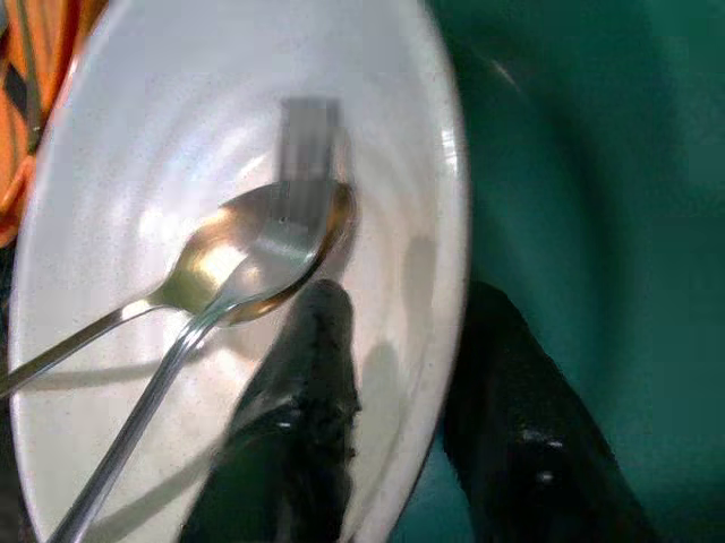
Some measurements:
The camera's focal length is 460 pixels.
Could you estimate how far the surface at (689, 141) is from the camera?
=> It's roughly 8.1 centimetres from the lens.
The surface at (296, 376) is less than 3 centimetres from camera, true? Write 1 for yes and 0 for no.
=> 0
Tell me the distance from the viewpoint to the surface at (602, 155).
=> 9.2 centimetres.
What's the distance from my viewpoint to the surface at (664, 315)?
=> Close to 8.3 centimetres.
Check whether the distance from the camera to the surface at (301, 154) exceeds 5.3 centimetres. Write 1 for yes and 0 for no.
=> 1
